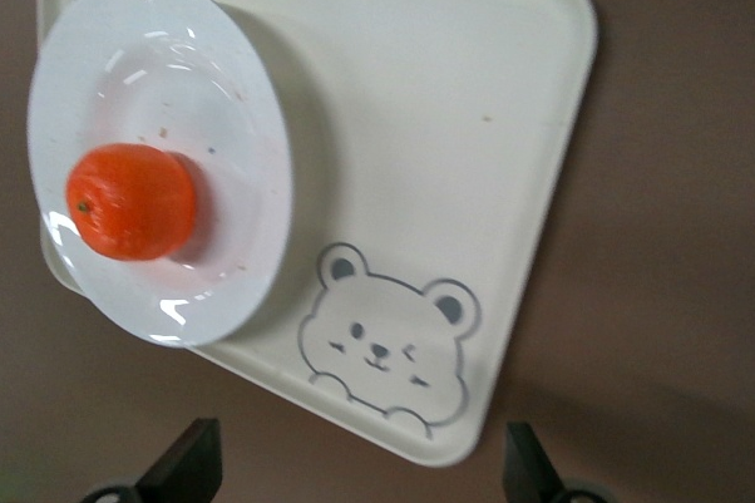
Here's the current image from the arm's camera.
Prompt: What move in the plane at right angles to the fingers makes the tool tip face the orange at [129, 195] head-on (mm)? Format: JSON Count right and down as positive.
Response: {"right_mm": -144, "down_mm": -81}

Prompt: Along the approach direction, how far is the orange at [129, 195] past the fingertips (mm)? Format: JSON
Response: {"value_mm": 127}

